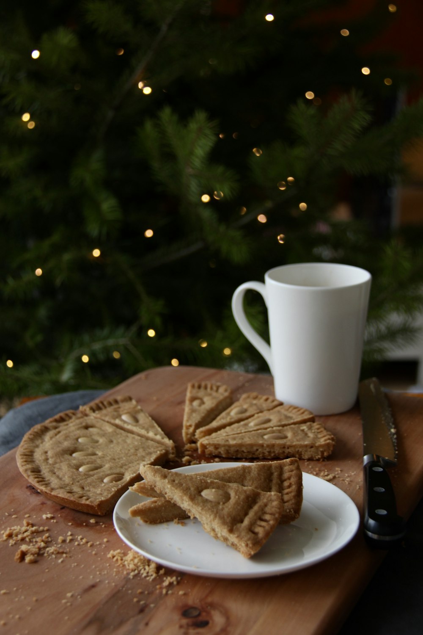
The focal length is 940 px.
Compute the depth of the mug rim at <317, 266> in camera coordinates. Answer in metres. 0.854 metres
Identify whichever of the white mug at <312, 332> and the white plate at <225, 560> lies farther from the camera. The white mug
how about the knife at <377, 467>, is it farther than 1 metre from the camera No
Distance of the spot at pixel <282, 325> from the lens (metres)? 0.797 metres
